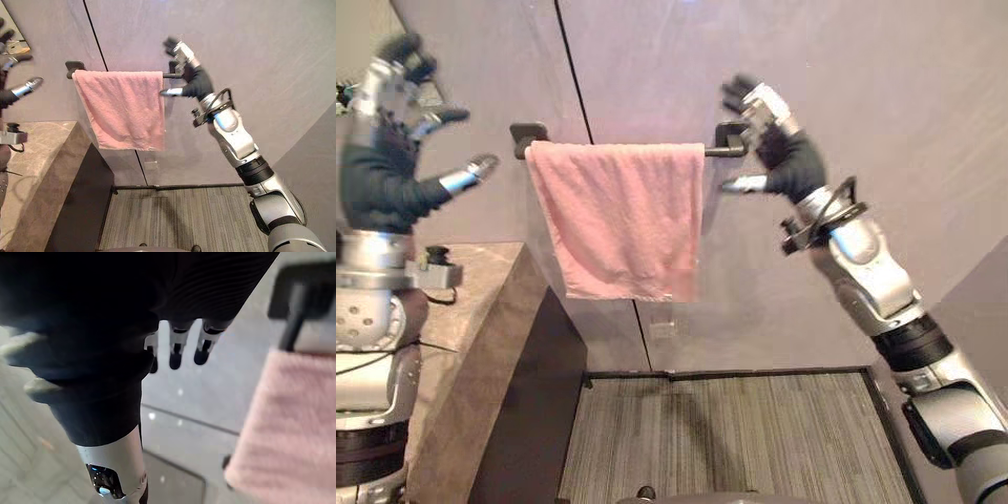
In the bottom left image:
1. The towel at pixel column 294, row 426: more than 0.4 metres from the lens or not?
No
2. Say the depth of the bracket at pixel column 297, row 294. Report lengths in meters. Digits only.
0.190
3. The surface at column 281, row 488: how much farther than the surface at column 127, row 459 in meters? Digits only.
0.184
